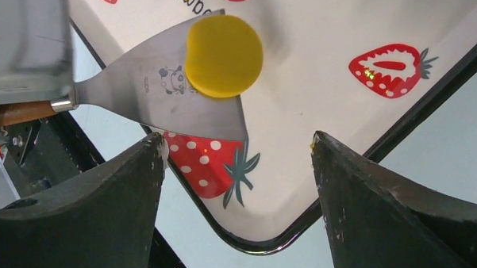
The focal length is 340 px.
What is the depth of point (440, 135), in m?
0.179
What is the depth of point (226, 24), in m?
0.206
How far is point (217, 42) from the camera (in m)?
0.203
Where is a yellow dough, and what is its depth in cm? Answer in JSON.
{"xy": [223, 62], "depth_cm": 20.5}
